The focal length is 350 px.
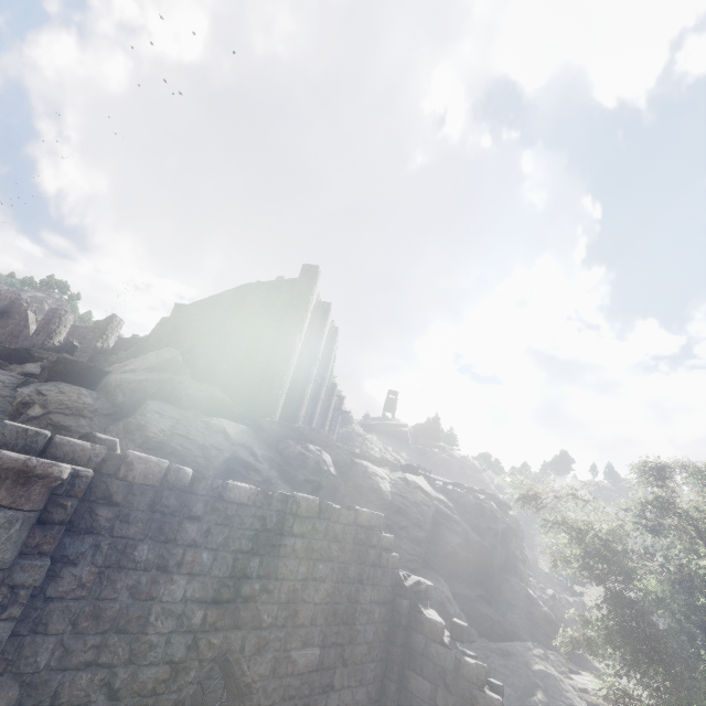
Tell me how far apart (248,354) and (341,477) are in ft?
36.2

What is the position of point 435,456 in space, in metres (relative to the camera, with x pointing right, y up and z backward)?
(16.92, -21.24, -72.69)

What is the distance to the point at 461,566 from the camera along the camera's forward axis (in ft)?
60.8

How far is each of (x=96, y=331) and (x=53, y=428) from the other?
50.3 ft

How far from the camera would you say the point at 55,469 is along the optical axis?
4504mm

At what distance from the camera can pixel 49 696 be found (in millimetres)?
4742

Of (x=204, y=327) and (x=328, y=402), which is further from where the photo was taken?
(x=328, y=402)

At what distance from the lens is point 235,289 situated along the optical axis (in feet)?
88.9

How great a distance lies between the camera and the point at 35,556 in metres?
4.55

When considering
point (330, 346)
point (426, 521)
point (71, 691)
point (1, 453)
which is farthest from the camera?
point (330, 346)

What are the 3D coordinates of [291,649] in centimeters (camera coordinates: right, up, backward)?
(-126, -612, -729)

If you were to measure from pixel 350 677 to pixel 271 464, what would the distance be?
9.50 m

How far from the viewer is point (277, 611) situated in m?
7.17

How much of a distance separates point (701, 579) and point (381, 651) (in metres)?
7.69

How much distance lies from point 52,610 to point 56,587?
11.3 inches

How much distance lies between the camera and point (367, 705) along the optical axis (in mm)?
8562

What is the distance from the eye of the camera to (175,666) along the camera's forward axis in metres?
5.82

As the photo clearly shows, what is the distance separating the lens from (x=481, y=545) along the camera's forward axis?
18.9m

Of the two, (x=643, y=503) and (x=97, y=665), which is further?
(x=643, y=503)

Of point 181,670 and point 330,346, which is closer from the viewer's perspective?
point 181,670

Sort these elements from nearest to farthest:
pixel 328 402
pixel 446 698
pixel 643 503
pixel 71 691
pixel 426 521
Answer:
pixel 71 691
pixel 446 698
pixel 643 503
pixel 426 521
pixel 328 402

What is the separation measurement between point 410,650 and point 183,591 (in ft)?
21.5

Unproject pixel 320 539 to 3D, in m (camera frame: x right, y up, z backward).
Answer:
(-0.75, -4.31, -8.13)
